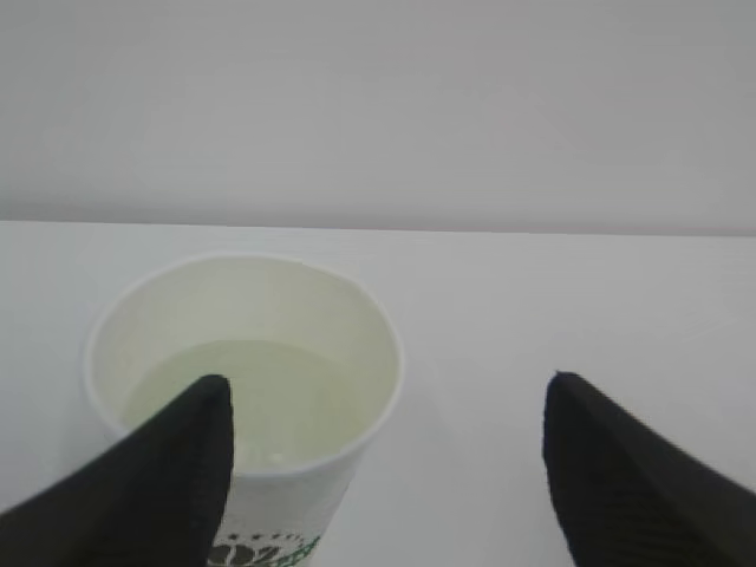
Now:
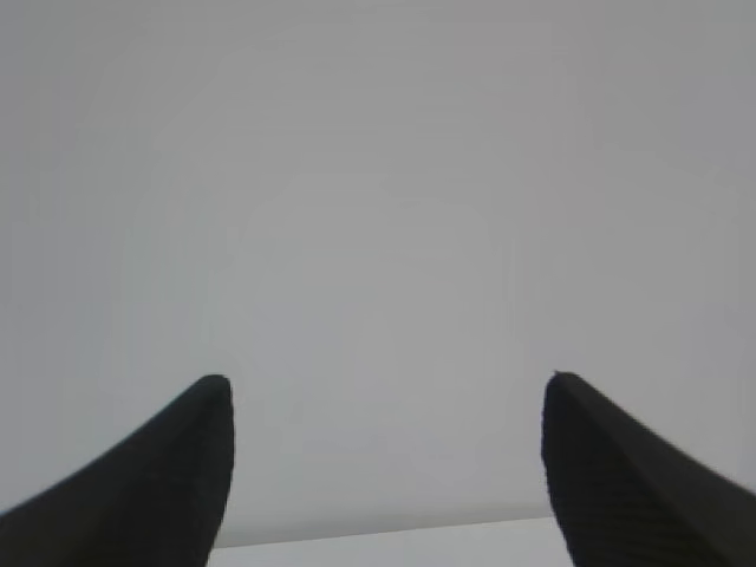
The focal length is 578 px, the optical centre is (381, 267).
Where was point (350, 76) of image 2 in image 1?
out of view
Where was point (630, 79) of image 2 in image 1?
out of view
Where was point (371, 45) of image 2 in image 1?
out of view
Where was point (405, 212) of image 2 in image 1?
out of view
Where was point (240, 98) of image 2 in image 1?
out of view
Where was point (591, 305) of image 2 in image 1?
out of view
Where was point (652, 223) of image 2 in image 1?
out of view
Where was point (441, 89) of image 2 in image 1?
out of view
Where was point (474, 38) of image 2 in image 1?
out of view
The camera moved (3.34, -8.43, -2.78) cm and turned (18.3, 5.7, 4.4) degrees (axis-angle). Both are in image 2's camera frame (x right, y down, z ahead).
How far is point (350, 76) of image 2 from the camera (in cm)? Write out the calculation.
Match in image 1: out of view, so can't triangulate
Estimated depth ≈ 34.8 cm
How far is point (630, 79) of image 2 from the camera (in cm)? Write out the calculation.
Match in image 1: out of view, so can't triangulate
Estimated depth ≈ 37.2 cm
